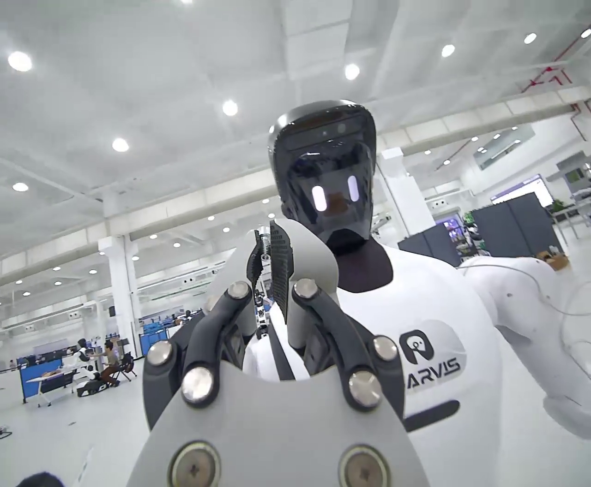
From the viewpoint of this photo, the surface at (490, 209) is 3.10 m away.
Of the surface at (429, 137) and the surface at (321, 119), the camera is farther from the surface at (429, 137).
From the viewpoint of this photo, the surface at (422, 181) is 6.25 m away.
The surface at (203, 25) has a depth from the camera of 2.59 m.
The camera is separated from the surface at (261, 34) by 2.87 m.
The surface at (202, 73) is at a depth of 3.11 m.
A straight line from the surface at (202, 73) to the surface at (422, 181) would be 6.14 m long.
